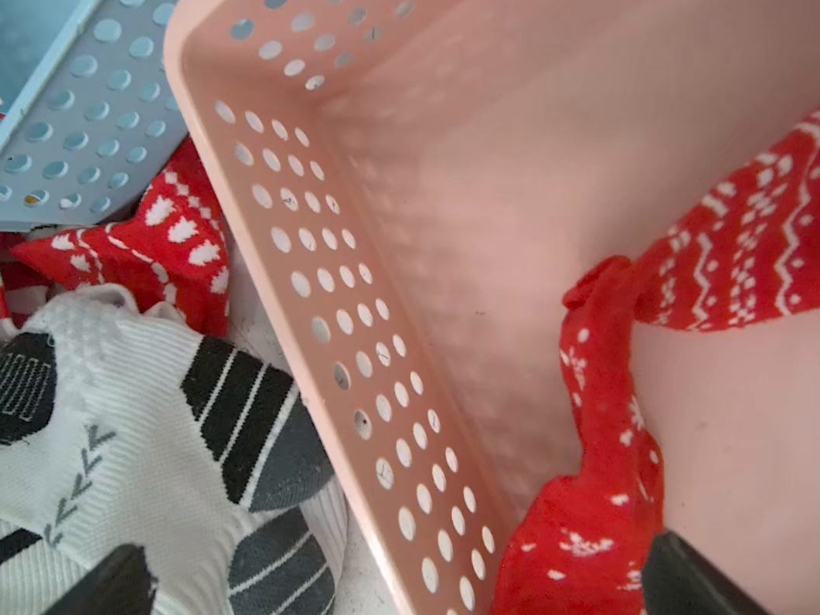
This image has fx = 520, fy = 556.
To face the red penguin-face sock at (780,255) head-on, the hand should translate 4.5 in to the right and 0.9 in up.
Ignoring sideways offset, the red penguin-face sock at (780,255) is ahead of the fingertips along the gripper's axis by 3.1 in.
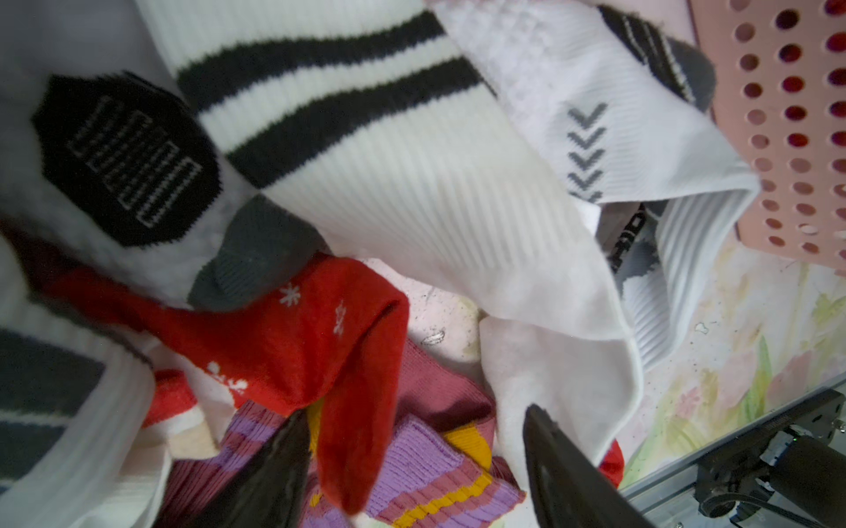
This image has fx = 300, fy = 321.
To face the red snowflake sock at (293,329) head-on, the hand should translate 2.0 in to the left and 0.3 in up.
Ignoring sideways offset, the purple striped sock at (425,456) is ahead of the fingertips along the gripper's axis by 1.6 in.
